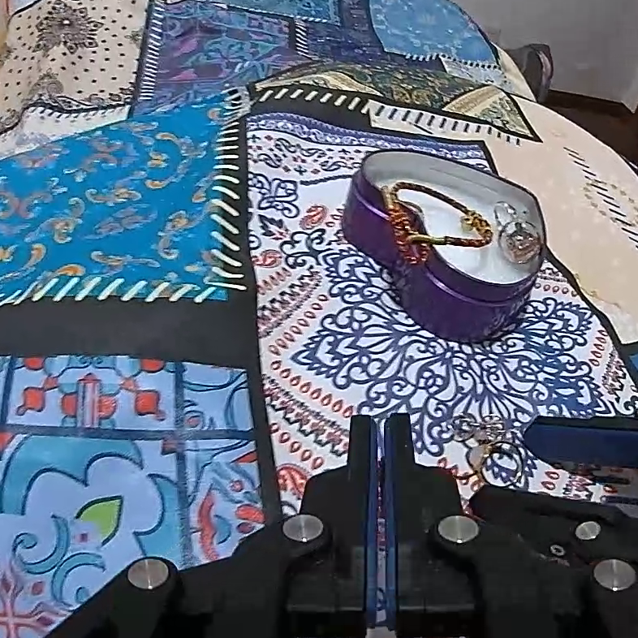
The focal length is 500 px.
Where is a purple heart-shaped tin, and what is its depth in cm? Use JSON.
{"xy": [447, 248], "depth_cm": 21.1}
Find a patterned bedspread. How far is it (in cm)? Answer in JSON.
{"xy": [74, 236], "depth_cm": 20.7}
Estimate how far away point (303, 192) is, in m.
0.266
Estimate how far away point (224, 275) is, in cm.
21.6
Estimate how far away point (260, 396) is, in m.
0.182
